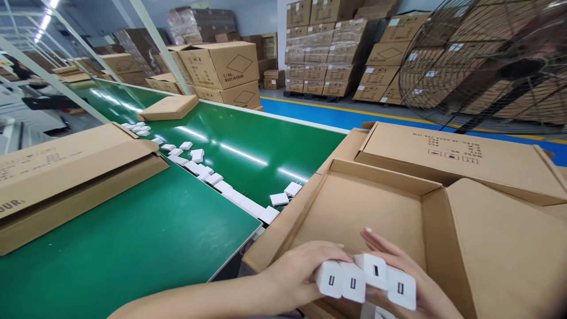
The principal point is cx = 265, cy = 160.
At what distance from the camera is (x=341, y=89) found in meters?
2.132

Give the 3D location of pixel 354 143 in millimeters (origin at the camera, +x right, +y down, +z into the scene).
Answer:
(345, -89, 548)

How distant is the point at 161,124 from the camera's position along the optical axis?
1003mm

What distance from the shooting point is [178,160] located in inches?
22.31

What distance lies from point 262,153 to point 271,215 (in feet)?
3.698

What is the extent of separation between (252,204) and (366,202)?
29.8cm

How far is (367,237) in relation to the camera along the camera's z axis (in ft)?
0.671

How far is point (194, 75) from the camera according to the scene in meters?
1.021

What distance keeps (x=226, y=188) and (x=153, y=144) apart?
278mm

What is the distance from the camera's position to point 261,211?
1.207 ft

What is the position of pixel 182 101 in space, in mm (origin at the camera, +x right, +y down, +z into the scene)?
(-565, -530, 961)

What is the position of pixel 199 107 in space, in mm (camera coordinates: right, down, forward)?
(-572, -604, 1212)

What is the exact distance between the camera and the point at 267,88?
3.275 m

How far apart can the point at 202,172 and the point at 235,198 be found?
193 millimetres

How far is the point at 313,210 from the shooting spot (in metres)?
0.360

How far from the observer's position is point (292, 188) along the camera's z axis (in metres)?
0.417
